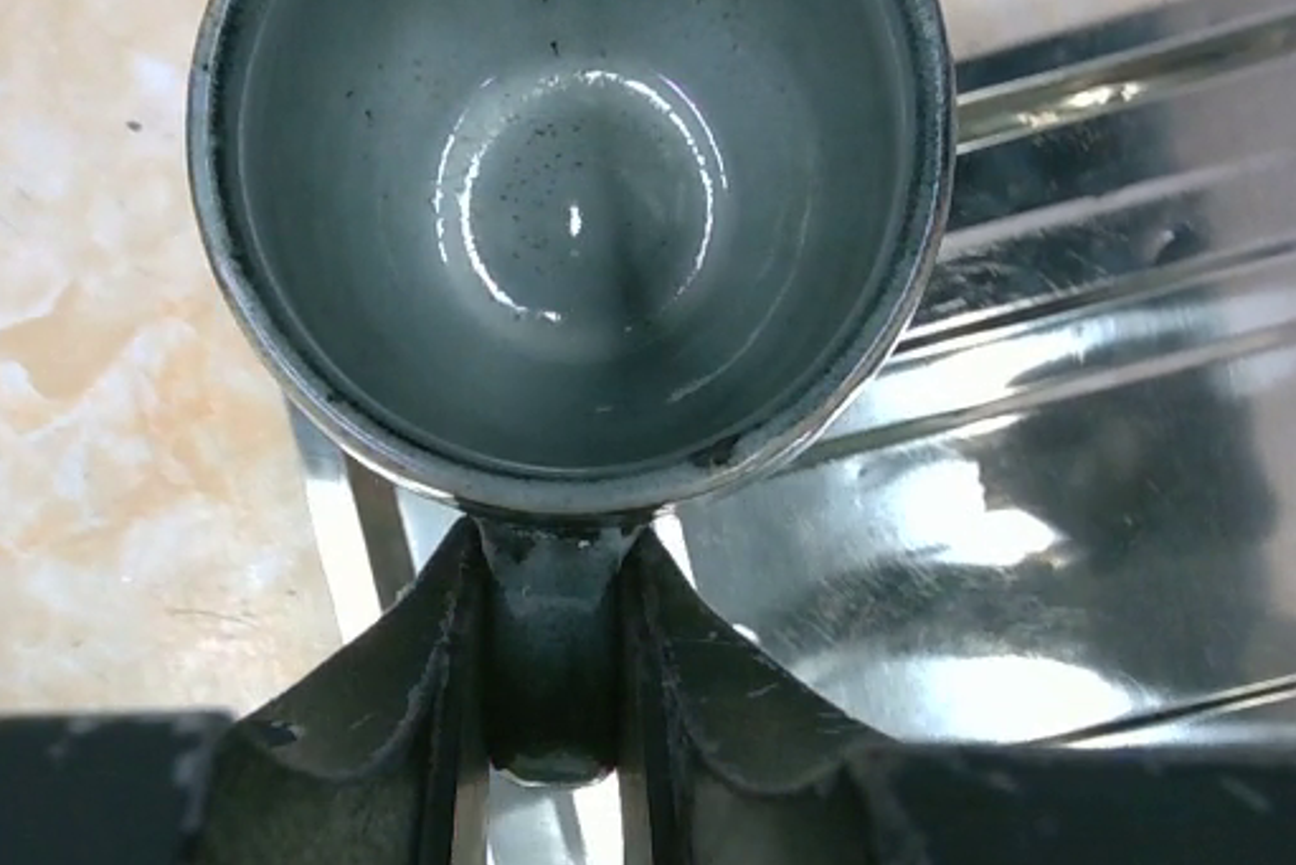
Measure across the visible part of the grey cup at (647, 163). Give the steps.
Actual span ≈ 8.0 cm
Edges: (191, 163), (949, 163)
Apparent span = 949 - 191 = 758 px
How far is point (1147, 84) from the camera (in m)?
0.250
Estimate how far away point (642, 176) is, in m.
0.134
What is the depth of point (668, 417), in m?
0.121
